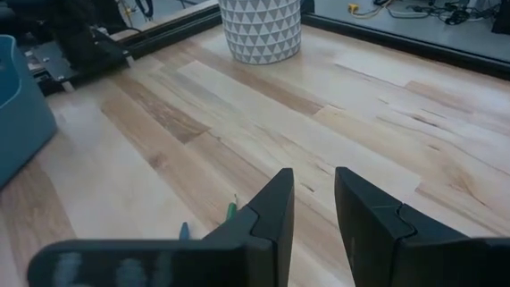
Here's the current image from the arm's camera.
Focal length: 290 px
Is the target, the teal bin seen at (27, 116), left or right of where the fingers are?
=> left
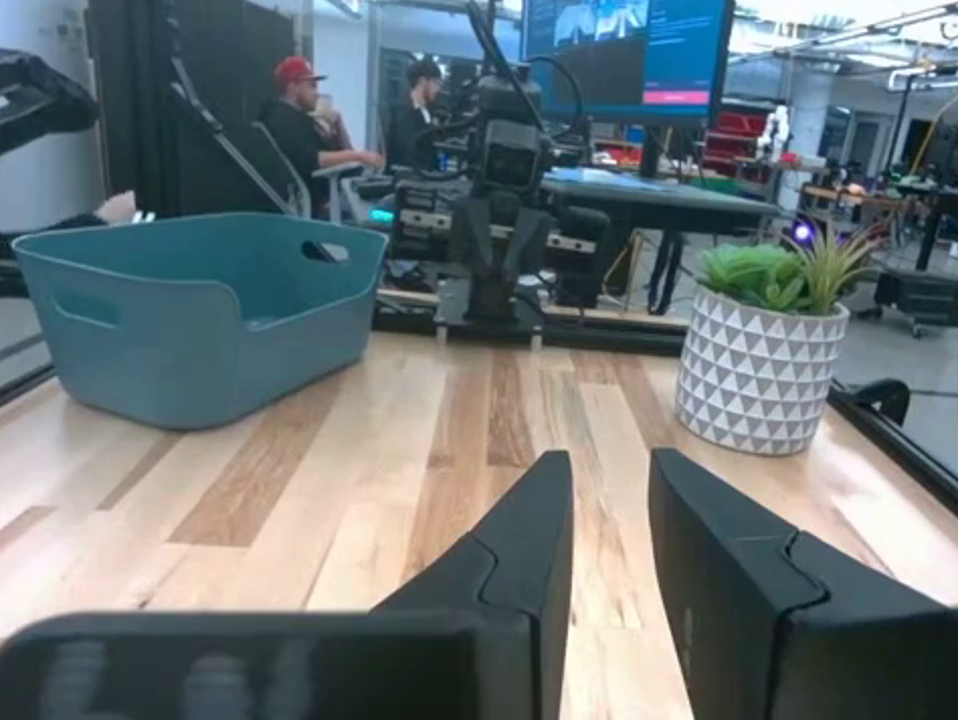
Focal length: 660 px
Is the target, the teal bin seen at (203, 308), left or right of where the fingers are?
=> left
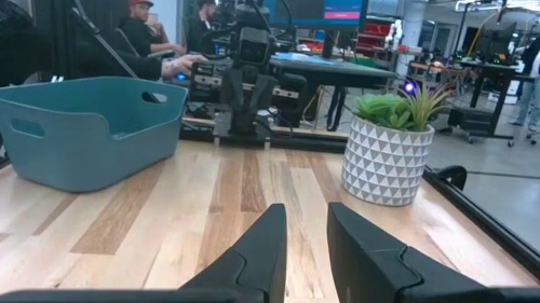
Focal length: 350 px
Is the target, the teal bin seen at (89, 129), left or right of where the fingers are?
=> left
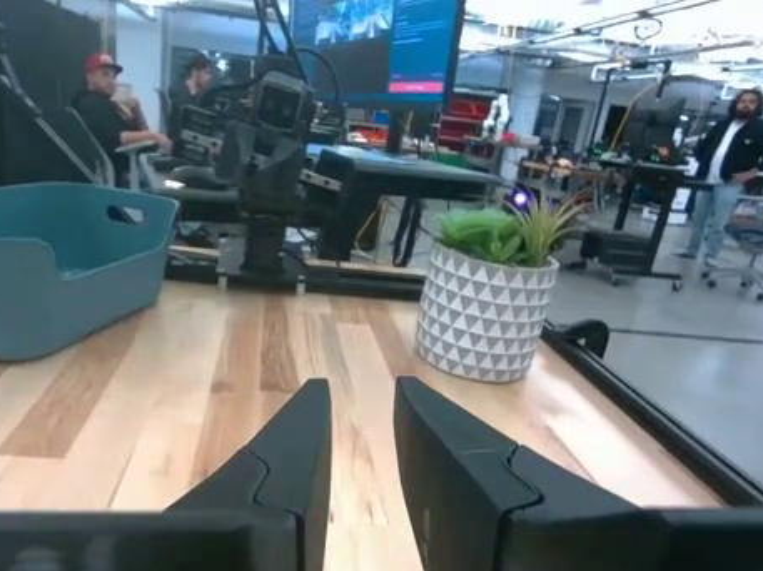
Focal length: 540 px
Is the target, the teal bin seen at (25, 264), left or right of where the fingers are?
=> left
